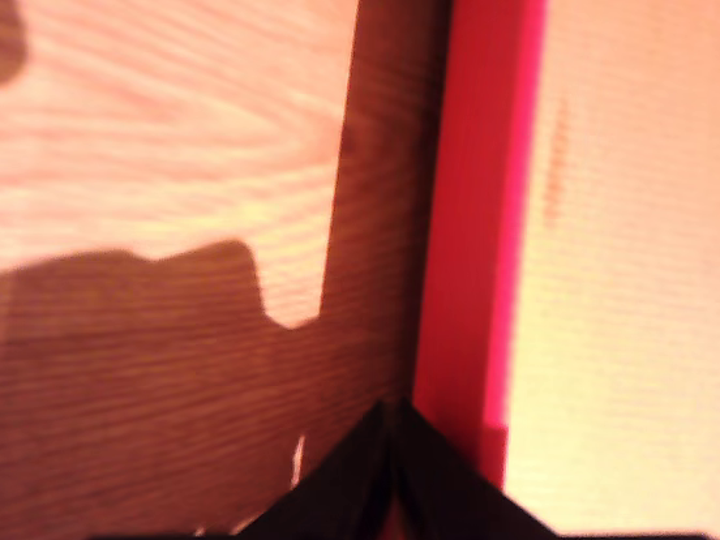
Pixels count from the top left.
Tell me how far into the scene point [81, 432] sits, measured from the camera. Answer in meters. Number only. 0.125
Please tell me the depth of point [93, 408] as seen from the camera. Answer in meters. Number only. 0.127
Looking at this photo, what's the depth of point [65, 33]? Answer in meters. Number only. 0.125
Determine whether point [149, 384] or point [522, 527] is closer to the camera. point [522, 527]
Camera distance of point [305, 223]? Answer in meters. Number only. 0.161
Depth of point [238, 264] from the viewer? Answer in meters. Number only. 0.148
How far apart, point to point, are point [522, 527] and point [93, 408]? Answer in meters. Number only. 0.093
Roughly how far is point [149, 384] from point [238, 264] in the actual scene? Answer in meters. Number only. 0.035
